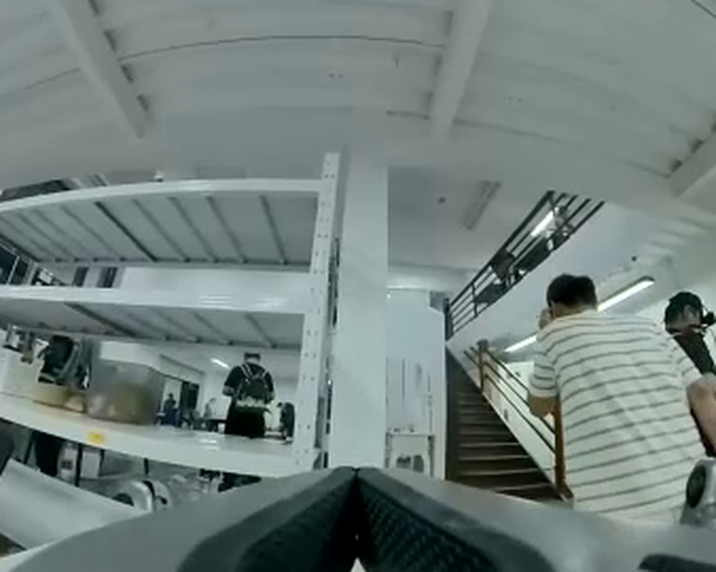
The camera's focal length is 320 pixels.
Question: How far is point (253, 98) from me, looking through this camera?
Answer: about 68.5 inches

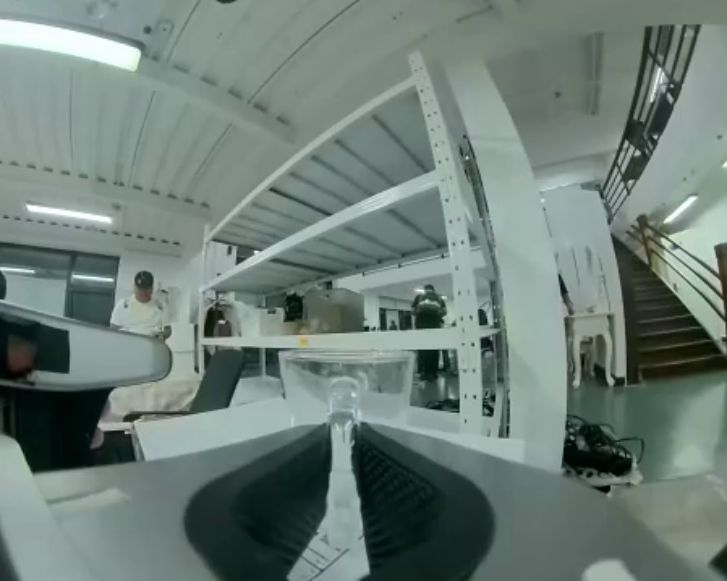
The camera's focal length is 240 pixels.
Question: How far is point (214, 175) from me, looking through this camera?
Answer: about 94.3 inches

